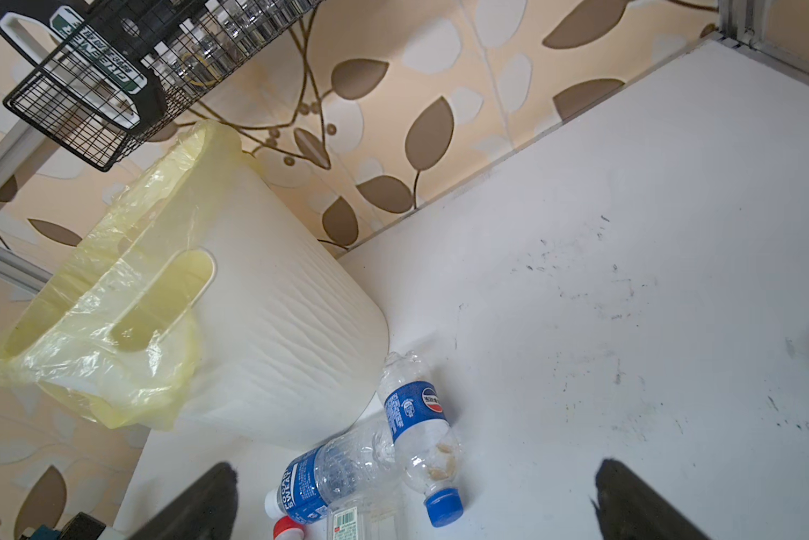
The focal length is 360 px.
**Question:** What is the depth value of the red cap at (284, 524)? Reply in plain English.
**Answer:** The camera is separated from the red cap at (284, 524) by 40 cm.

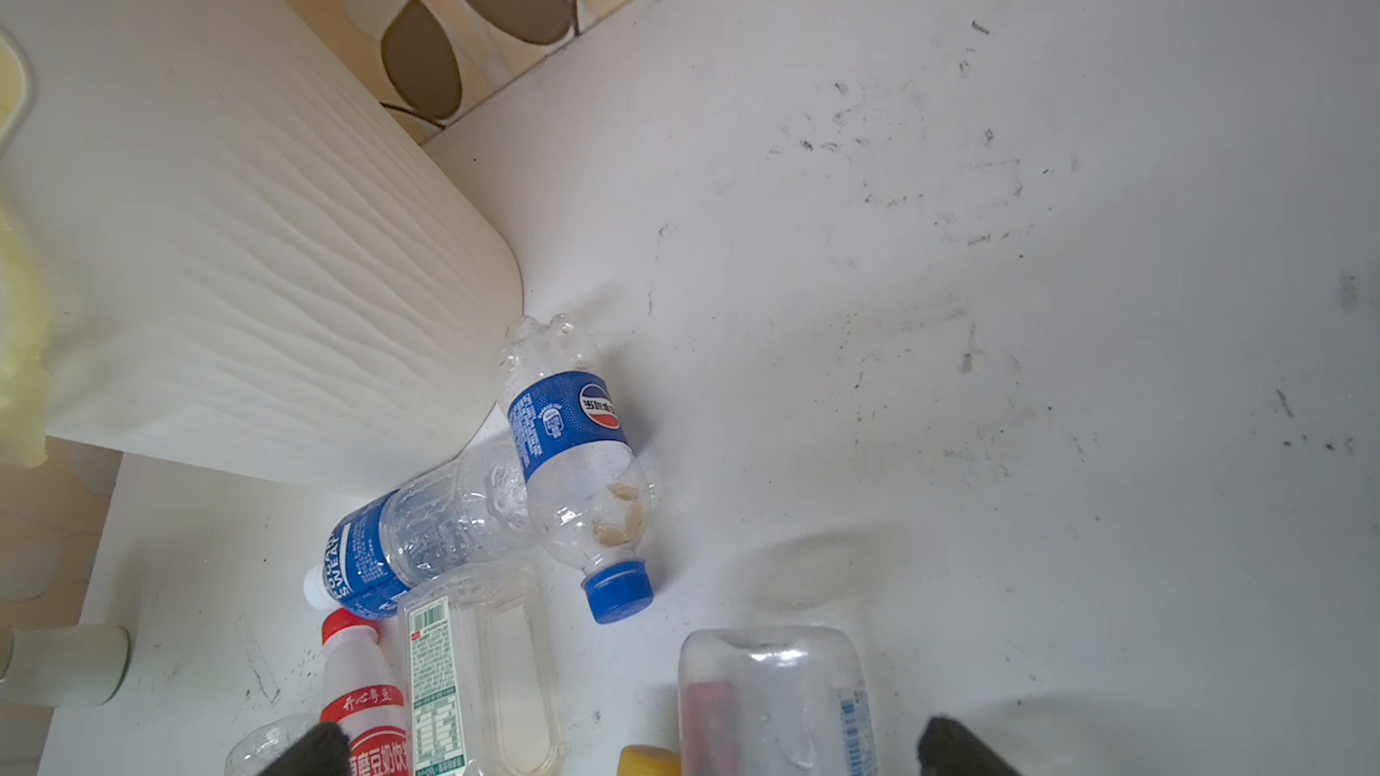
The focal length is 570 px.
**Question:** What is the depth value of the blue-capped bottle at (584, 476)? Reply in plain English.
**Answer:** The camera is separated from the blue-capped bottle at (584, 476) by 27 cm.

